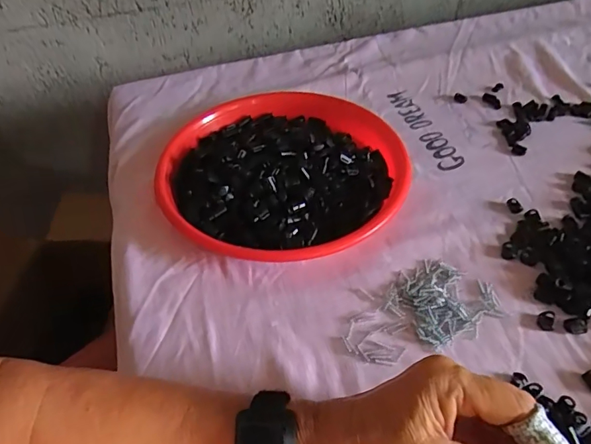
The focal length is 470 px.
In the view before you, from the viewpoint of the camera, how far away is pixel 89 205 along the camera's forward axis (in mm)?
824

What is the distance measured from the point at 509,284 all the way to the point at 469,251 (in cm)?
4.5

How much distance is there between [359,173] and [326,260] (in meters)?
0.098

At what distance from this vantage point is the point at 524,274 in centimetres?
41.4

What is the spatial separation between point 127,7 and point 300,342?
2.157 feet

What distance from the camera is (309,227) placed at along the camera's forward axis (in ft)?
1.402

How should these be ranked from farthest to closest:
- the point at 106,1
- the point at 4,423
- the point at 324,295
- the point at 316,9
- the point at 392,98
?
the point at 316,9 → the point at 106,1 → the point at 392,98 → the point at 324,295 → the point at 4,423

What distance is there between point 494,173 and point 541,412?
0.997 ft

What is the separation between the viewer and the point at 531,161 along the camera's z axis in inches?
20.13

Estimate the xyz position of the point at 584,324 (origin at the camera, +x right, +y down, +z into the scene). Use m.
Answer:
(0.225, 0.080, 0.373)

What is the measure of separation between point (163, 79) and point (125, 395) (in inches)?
18.69

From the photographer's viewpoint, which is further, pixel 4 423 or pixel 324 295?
pixel 324 295

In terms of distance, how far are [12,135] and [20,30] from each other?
198 mm

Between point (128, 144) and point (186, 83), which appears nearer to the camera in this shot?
point (128, 144)

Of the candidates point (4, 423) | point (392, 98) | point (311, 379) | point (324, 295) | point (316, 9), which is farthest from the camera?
point (316, 9)

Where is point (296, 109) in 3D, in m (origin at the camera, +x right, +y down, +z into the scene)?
(0.001, -0.136, 0.566)

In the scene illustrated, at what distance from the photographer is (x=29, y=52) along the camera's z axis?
756 mm

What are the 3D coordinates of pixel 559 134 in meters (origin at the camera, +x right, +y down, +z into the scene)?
(0.298, -0.099, 0.540)

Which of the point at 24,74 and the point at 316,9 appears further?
the point at 316,9

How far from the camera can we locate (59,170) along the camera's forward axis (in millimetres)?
888

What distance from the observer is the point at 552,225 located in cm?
44.0

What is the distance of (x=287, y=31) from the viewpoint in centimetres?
88.7

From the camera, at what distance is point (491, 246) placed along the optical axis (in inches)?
17.12
